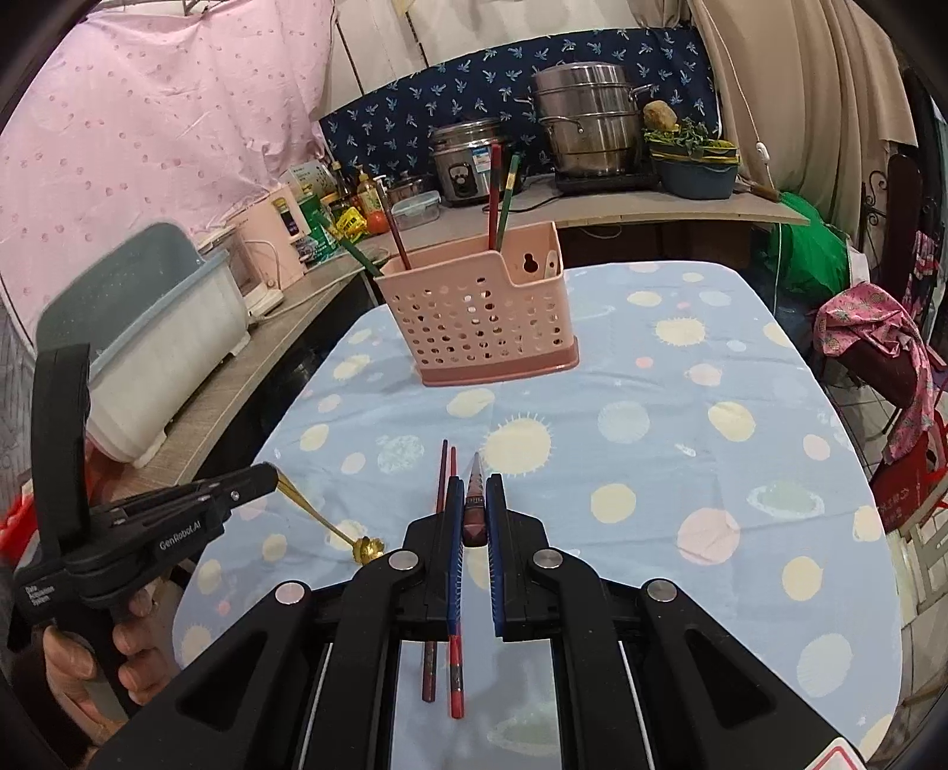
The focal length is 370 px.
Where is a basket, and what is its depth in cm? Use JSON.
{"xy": [486, 320], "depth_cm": 36.1}
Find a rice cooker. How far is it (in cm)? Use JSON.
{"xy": [467, 159], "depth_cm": 87.9}
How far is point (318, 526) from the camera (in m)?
0.321
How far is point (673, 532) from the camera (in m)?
0.222
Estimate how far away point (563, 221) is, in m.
0.696
